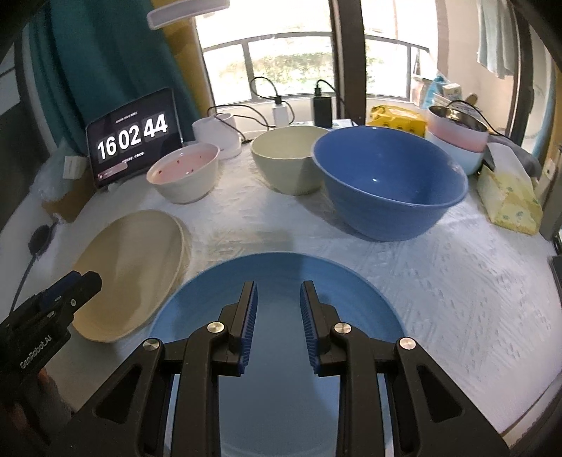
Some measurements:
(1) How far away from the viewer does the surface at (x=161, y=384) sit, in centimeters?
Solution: ~5.2 cm
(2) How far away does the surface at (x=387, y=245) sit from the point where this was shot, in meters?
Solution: ~0.209 m
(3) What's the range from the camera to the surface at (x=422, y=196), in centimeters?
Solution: ~22.1 cm
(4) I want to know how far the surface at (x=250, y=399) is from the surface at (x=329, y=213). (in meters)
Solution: ~0.211 m
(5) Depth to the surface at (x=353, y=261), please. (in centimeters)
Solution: ~20.3 cm
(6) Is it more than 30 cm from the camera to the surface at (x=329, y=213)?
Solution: no
